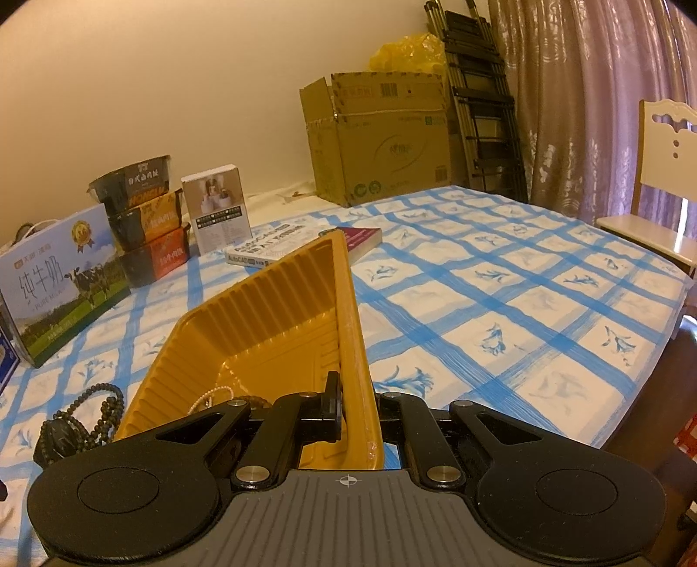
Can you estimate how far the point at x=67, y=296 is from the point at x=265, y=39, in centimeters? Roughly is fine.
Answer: Around 124 cm.
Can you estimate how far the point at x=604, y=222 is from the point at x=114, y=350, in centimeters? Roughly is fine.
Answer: Around 133 cm.
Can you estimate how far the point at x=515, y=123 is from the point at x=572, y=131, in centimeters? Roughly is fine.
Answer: Around 37 cm.
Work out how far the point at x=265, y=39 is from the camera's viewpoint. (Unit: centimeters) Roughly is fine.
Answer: Around 101 cm.
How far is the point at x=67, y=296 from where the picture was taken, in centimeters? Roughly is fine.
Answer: Around 43 cm.
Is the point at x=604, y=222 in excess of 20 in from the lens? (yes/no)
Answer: Yes.
